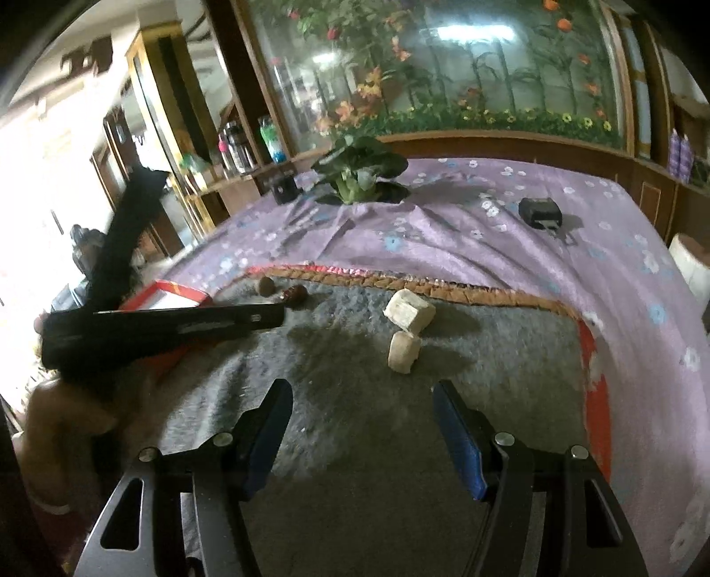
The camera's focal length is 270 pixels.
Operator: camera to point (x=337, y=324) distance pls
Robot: That's 22.7 cm.
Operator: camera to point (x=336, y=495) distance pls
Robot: That's 12.9 cm.
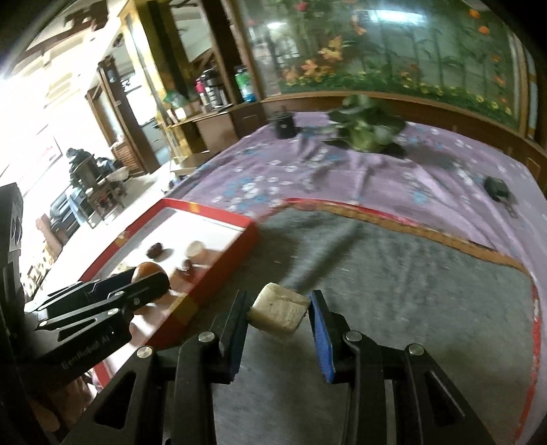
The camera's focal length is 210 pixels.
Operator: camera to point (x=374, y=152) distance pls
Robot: That's 34.4 cm.
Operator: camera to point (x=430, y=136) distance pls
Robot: That's 38.0 cm.
